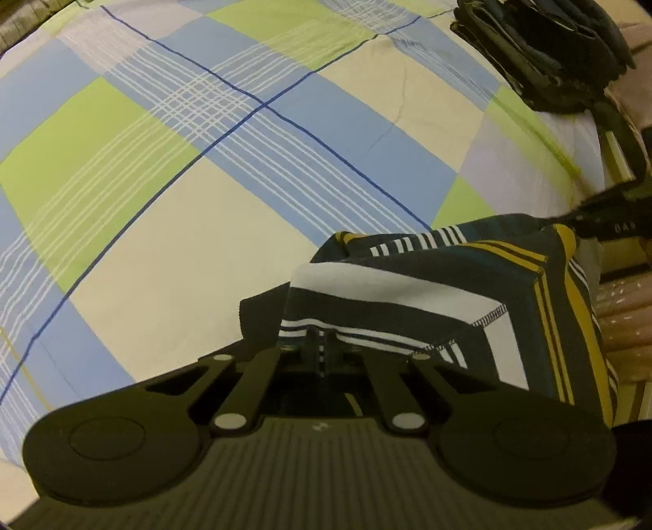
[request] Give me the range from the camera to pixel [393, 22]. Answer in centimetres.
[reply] Around 31.7 centimetres.
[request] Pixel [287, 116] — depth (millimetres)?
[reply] Around 218 millimetres.
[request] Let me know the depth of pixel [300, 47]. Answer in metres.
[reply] Around 0.249 metres.
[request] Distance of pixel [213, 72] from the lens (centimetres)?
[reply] Around 21.4 centimetres.
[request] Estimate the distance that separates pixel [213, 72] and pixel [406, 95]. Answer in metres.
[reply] Around 0.187 metres.
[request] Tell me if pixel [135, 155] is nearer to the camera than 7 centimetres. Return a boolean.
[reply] False
